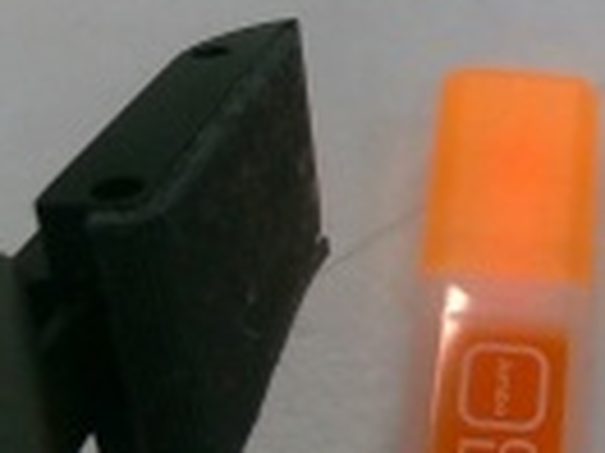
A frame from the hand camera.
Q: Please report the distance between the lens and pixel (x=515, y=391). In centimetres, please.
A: Approximately 13.5 centimetres.
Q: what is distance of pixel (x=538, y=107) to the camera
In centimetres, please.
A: About 15.3 centimetres from the camera.
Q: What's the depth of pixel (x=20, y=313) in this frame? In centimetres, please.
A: It's about 7.9 centimetres away.
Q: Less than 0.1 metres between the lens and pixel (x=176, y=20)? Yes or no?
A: No
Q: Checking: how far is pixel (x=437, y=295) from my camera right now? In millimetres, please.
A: About 143 millimetres.
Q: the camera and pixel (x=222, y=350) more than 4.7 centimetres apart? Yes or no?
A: Yes
